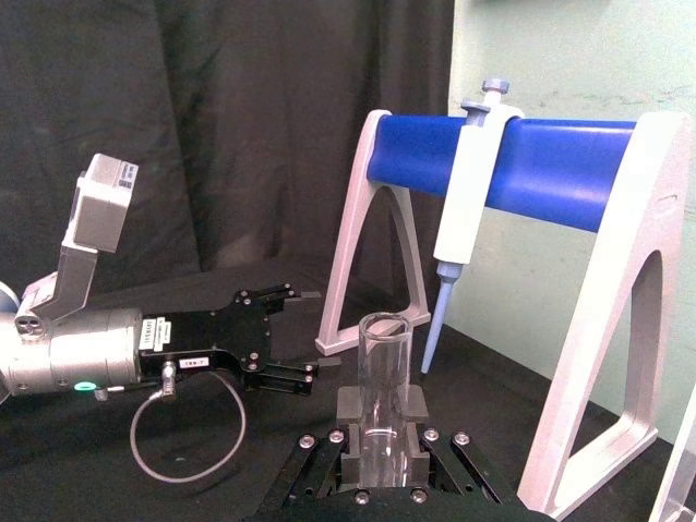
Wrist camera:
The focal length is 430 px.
Query: From this vantage point, how far off is point 601,281 (millimeters)? Tell me briefly.
Result: It's roughly 253 mm from the lens.
Query: Tell me how far into the scene point 513,155 sits, measured from the camera. Use millimeters. Tell me briefly.
Result: Roughly 318 mm.
Query: what is distance of point 68,385 to the camera
Use millimeters. Tell me briefly.
Result: Point 68,385 sits about 298 mm away.
Query: Taking depth into account, what's the distance between point 337,135 and point 68,385 (millimeters)? Tell me briefly.
Result: Looks like 611 mm.
Query: What's the straight distance from point 568,187 over to point 601,281 (millimeters)? Tell me briefly.
Result: About 68 mm, straight-line.
Query: Measure point 208,438 to point 513,155, straight line. Use millimeters. Tell me briefly.
Result: About 352 mm apart.
Query: Please report how much more distance separates the camera from point 208,438 than from point 568,187. Use millimeters. Tell me briefly.
Result: 103 mm more distance.
